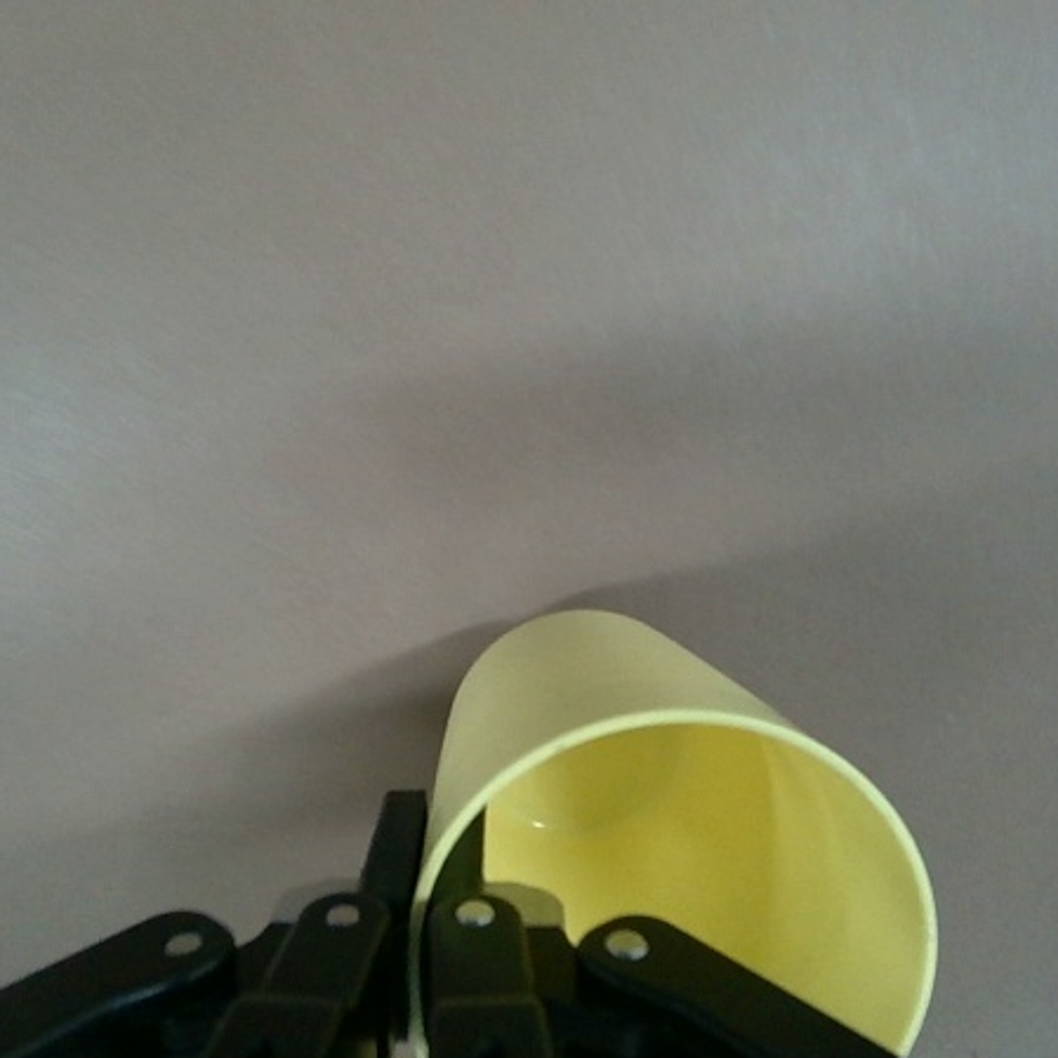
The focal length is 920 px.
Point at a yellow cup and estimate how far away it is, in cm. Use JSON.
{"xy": [639, 785], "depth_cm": 20.8}
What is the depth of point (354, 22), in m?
0.195
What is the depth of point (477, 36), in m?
0.198
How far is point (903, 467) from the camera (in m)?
0.220
